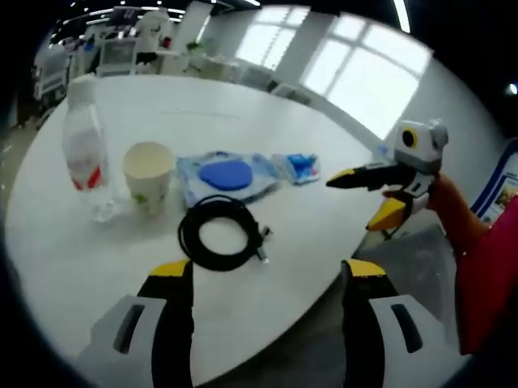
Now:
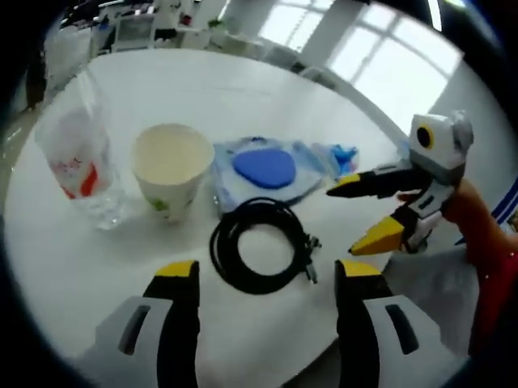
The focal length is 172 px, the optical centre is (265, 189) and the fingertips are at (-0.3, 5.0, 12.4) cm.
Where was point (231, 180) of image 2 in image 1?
[196, 185]
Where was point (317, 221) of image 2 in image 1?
[271, 214]
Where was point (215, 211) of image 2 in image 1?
[182, 207]
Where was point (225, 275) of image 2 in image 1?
[191, 256]
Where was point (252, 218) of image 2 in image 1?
[212, 213]
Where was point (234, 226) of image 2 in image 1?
[197, 218]
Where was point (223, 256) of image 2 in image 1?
[188, 241]
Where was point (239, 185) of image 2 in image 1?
[203, 189]
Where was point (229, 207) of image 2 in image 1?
[192, 203]
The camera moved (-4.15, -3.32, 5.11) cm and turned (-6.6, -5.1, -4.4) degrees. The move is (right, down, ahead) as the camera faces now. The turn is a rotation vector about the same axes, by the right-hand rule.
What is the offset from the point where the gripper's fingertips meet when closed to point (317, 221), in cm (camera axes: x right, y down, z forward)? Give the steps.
Match in image 1: (271, 214)
Lens distortion: too large to triangulate
Estimated depth ≈ 24.8 cm
Right of the camera ≈ 7.8 cm
Down from the camera ≈ 4.7 cm
From the fingertips = (right, down, depth) - fingertips = (7.8, 4.7, 24.8) - (-0.3, 5.0, 12.4) = (8.1, -0.3, 12.4) cm
Between the fingers? no
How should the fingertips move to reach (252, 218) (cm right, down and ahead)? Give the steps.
Match in image 1: (212, 213)
Lens distortion: small
Without the rotation = (212, 213) rotated by (6.6, 5.1, 4.4) degrees = (228, 189)
Disparity in y = 189 - 218 = -29 px
Pixels from centre = 189 - 189 = 0 px
Depth = (focal length · move down - pixels from centre · move ahead) / disparity = (172 · (-3.32) - 0 · 5.11) / (-29) = (-571.04 - 0) / (-29) = -571.04 / (-29) = 19.7 cm
Right of the camera = (x - centre x) · depth / focal length = (252 - 265) · 19.7 / 172 = -1.5 cm
Down from the camera = (y - centre y) · depth / focal length = (218 - 189) · 19.7 / 172 = 3.3 cm
From the fingertips = (right, down, depth) - fingertips = (-1.5, 3.3, 19.7) - (-0.3, 5.0, 12.4) = (-1.2, -1.7, 7.3) cm
Between the fingers? no
